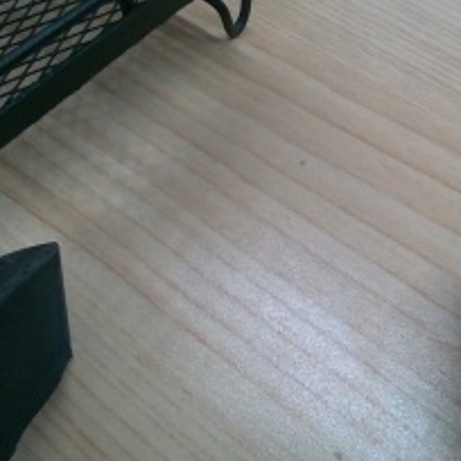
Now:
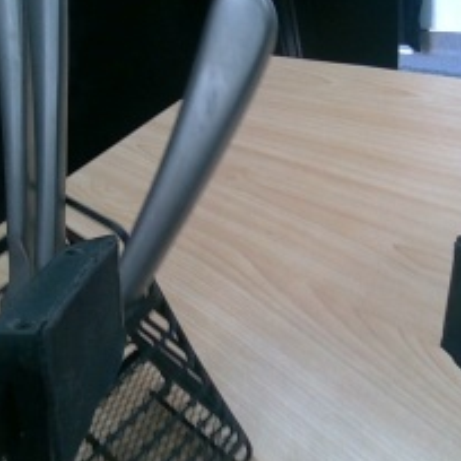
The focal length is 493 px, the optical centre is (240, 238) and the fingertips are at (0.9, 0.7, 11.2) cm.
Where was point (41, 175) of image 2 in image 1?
out of view
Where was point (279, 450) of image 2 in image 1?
[293, 23]
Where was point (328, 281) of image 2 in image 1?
out of view
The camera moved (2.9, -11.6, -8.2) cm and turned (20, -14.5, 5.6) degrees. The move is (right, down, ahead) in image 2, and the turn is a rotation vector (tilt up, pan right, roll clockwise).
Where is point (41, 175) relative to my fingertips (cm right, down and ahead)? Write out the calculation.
In image 1: out of view, so can't triangulate
Depth: about 15.5 cm
Right of the camera = (x - centre x) * depth / focal length = (41 - 240) * 15.5 / 493 = -6.3 cm
Down from the camera = (y - centre y) * depth / focal length = (175 - 238) * 15.5 / 493 = -2.0 cm
Offset = (right, down, depth) - fingertips = (-6.3, -2.0, 15.5) - (0.9, 0.7, 11.2) = (-7.2, -2.7, 4.3) cm
Between the fingers? no
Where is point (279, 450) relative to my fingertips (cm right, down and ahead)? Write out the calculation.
In image 1: (293, 23)
Lens distortion: small
With the camera's turn undone = (293, 23) rotated by (-20, 14.5, -5.6) degrees = (403, 192)
Shift in y = 192 - 450 = -258 px
Pixels from centre = 192 - 238 = -46 px
Depth = (focal length * move down - pixels from centre * move ahead) / shift = (493 * (-11.6) - (-46) * (-8.2)) / (-258) = (-5718.8 - 377.2) / (-258) = -6096 / (-258) = 23.6 cm
Right of the camera = (x - centre x) * depth / focal length = (279 - 240) * 23.6 / 493 = 1.9 cm
Down from the camera = (y - centre y) * depth / focal length = (450 - 238) * 23.6 / 493 = 10.1 cm
Offset = (right, down, depth) - fingertips = (1.9, 10.1, 23.6) - (0.9, 0.7, 11.2) = (1.0, 9.4, 12.4) cm
Between the fingers? no
